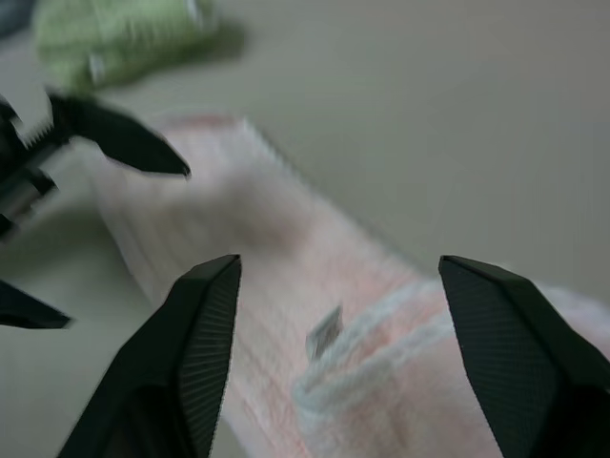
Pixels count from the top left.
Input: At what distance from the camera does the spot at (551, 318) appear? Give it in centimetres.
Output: ~6.7 cm
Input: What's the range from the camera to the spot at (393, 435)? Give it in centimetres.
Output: ~14.6 cm
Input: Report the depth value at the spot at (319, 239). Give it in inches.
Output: ~8.5 in
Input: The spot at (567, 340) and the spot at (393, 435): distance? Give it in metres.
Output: ~0.105 m
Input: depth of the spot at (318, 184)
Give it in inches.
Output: ~9.5 in
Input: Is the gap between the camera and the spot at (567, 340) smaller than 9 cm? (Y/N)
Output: Y
